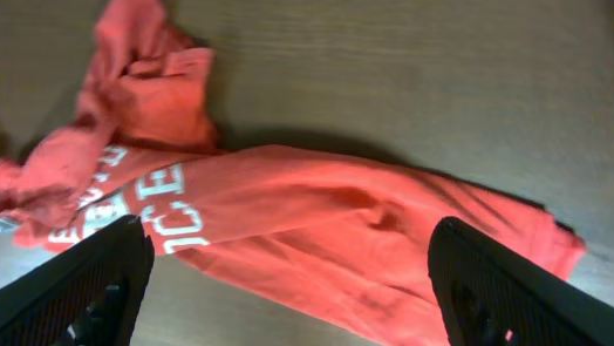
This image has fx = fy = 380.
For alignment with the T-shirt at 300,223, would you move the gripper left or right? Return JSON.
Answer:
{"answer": "right"}
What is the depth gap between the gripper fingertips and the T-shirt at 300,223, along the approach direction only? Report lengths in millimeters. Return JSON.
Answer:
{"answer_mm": 233}
